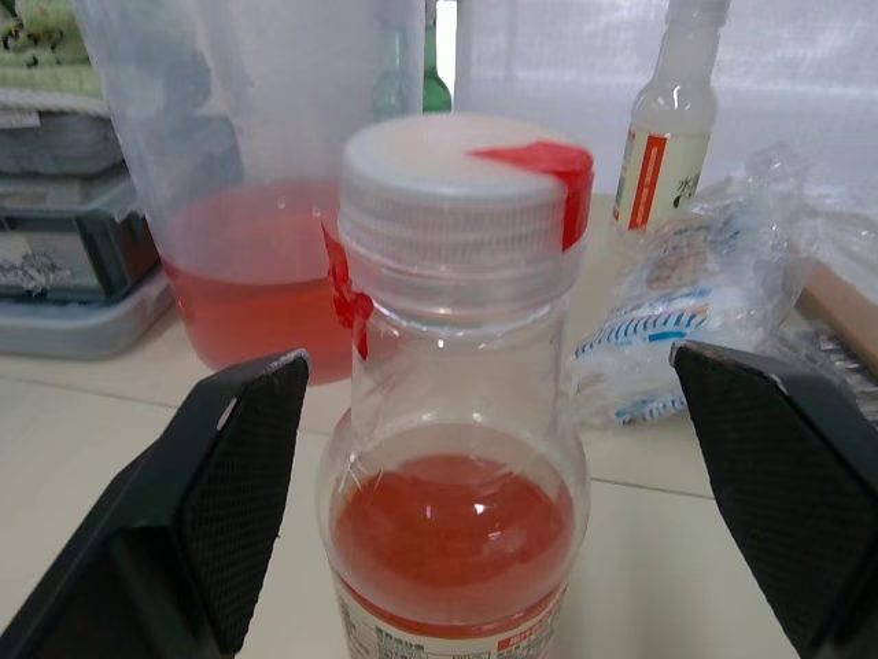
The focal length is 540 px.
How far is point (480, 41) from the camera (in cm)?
60.4
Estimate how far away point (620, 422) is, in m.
0.280
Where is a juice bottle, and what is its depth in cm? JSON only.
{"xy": [453, 490], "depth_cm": 10.6}
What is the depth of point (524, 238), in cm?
6.6
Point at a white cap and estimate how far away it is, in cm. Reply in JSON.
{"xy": [449, 229], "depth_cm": 6.4}
